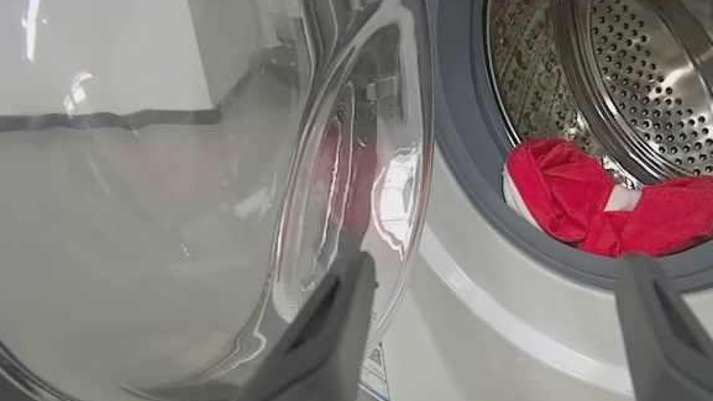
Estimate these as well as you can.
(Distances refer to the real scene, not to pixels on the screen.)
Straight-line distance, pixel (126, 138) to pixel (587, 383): three hundred seventy millimetres.
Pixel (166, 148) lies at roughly two hundred forty-eight millimetres from the camera.
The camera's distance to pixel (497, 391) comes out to five hundred thirty-eight millimetres.
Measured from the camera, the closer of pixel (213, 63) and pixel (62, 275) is pixel (62, 275).
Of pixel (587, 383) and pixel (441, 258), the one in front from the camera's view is pixel (587, 383).
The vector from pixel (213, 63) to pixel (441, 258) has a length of three hundred thirty-two millimetres.
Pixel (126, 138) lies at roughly two hundred thirty-six millimetres from the camera.
